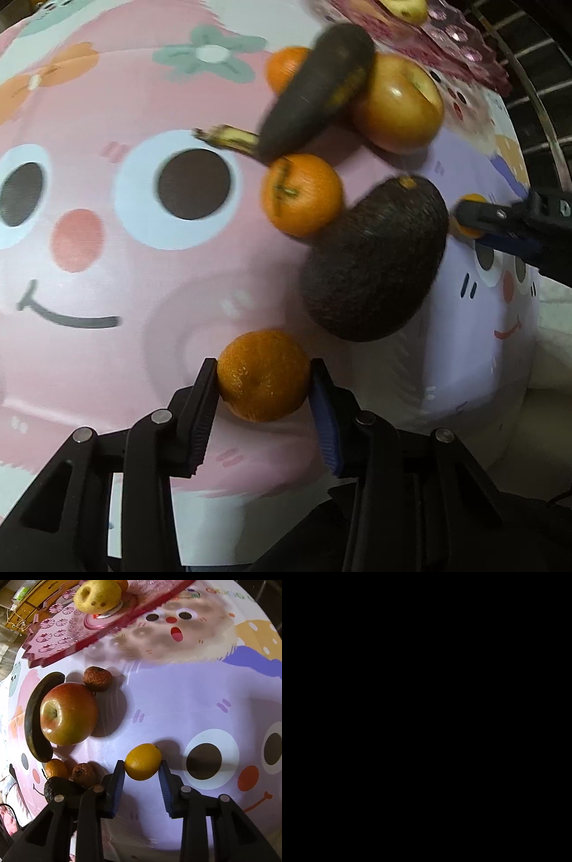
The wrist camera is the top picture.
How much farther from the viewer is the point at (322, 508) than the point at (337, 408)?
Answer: Around 2.9 in
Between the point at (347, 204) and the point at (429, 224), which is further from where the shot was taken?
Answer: The point at (347, 204)
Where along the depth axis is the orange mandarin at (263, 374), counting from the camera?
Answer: Around 3.6 in
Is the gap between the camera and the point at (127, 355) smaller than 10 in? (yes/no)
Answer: Yes
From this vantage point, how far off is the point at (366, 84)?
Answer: Around 4.3 in
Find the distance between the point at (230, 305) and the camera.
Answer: Around 5.3 in
